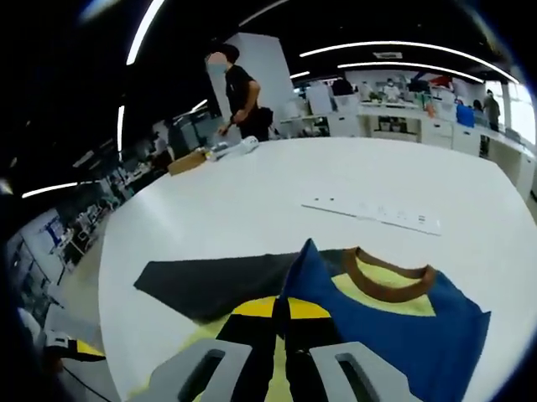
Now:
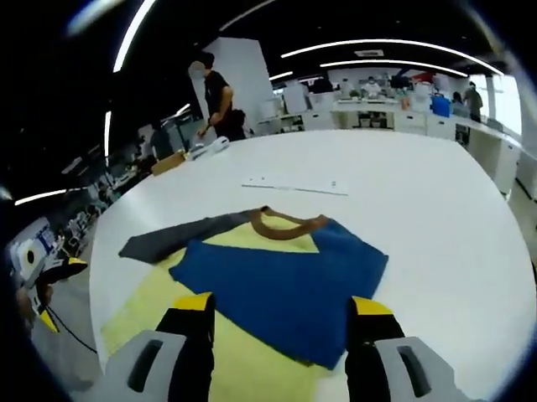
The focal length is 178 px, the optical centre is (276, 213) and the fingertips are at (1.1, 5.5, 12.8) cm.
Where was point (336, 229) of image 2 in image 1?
[444, 284]
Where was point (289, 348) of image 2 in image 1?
out of view
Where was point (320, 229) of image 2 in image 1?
[433, 286]
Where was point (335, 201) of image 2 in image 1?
[425, 241]
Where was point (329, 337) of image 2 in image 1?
out of view
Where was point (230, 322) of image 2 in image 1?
out of view
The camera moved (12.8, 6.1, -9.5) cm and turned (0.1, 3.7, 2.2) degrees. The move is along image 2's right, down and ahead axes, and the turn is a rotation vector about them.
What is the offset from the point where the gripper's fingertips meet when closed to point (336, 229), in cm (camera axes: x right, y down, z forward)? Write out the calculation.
In image 1: (444, 284)
Lens distortion: too large to triangulate
Estimated depth ≈ 24.6 cm
Right of the camera ≈ 8.6 cm
Down from the camera ≈ 2.2 cm
From the fingertips = (right, down, depth) - fingertips = (8.6, 2.2, 24.6) - (1.1, 5.5, 12.8) = (7.5, -3.3, 11.8) cm
Between the fingers? no
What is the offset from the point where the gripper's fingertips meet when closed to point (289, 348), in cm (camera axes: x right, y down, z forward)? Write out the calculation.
In image 1: out of view, so can't triangulate
Estimated depth ≈ 13.5 cm
Right of the camera ≈ 1.3 cm
Down from the camera ≈ 13.0 cm
From the fingertips = (right, down, depth) - fingertips = (1.3, 13.0, 13.5) - (1.1, 5.5, 12.8) = (0.2, 7.5, 0.7) cm
Between the fingers? no
